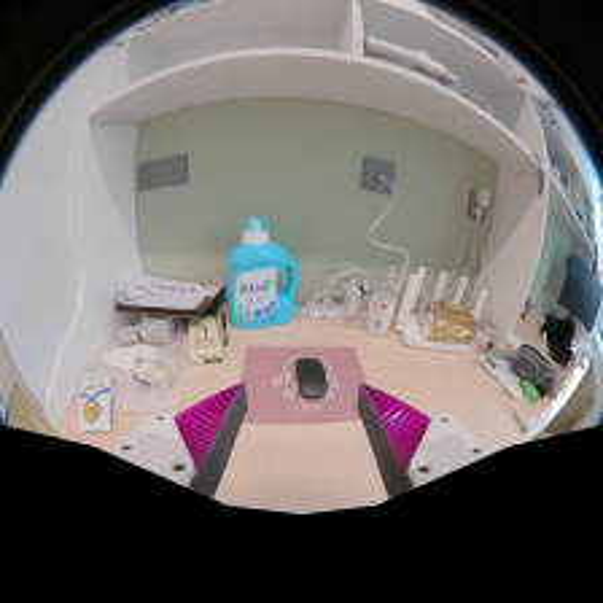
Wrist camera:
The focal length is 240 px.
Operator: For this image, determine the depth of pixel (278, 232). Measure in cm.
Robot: 61.6 centimetres.
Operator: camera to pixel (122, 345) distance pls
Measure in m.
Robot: 0.459 metres.
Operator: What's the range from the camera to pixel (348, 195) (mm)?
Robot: 569 millimetres.
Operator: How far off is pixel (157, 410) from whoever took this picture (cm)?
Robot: 33.9 centimetres.
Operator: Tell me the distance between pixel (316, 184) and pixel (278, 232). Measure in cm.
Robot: 16.5 centimetres.
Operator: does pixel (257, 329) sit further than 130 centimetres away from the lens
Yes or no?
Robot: No.
